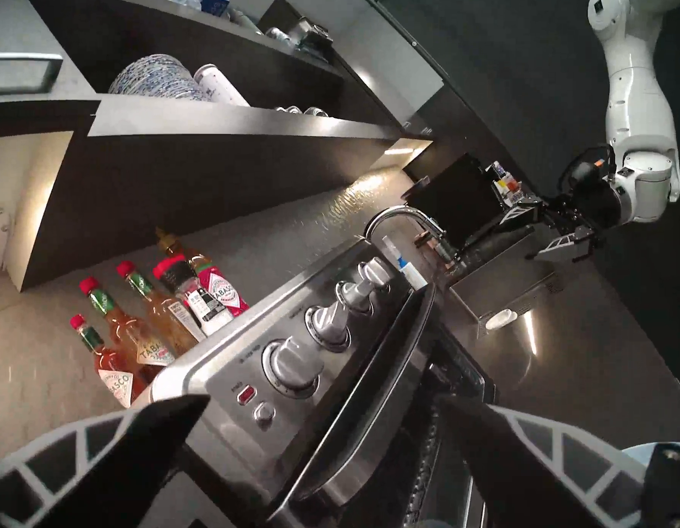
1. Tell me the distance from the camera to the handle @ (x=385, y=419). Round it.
The camera is 25 centimetres from the handle @ (x=385, y=419).
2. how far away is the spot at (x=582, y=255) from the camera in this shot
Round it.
Roughly 49 centimetres.
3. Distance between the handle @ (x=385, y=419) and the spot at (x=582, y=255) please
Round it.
Estimated: 40 centimetres.
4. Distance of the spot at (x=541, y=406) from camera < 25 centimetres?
No.
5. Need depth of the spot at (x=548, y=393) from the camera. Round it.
Approximately 51 centimetres.
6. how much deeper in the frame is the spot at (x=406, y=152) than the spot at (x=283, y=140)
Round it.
The gap is 165 centimetres.
